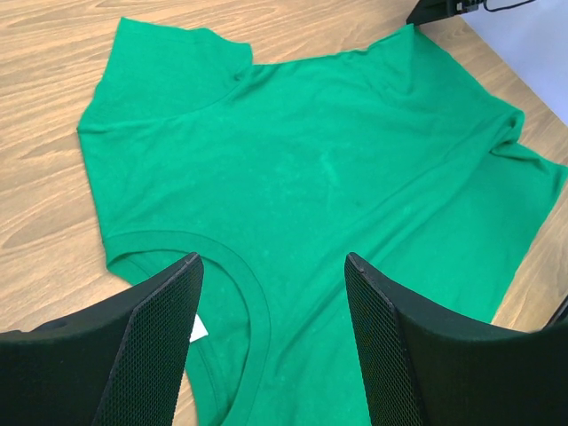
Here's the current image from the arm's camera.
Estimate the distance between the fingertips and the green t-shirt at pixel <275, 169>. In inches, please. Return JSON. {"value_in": 10.3}
